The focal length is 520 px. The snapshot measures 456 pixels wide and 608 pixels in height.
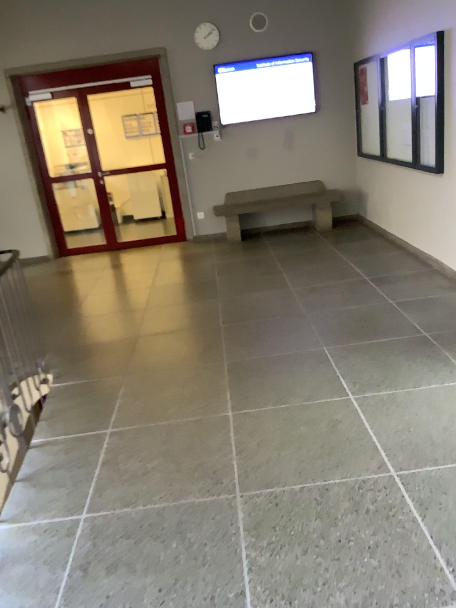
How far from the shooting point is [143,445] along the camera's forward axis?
9.07ft

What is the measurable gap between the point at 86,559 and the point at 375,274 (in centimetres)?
367

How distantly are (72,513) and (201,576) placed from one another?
72cm

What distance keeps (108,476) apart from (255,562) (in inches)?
35.8

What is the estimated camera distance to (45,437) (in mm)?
2929

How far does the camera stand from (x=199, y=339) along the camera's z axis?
3987 millimetres

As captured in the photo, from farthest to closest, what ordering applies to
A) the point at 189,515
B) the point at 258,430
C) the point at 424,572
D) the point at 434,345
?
the point at 434,345 → the point at 258,430 → the point at 189,515 → the point at 424,572

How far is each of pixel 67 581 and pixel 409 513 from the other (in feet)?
4.40

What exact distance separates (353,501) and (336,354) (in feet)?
4.58

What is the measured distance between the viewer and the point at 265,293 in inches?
189

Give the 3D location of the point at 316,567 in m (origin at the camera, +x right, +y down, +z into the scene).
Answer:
(0.32, 0.94, 1.89)

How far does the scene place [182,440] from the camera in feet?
9.09

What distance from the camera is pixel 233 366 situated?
3491mm

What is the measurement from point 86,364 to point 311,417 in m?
1.79

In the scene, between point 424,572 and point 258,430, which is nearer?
point 424,572

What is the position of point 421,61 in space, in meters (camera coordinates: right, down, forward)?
(1.66, -2.08, 4.47)

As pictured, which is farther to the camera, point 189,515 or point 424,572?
point 189,515

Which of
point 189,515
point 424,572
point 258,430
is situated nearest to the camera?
point 424,572

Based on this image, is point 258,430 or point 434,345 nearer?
point 258,430

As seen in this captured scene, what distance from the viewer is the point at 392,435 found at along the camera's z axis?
256 cm

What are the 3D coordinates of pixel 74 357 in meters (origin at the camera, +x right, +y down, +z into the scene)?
(-1.16, 0.40, 3.95)

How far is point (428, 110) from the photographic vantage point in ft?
14.6

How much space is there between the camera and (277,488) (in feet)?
7.58
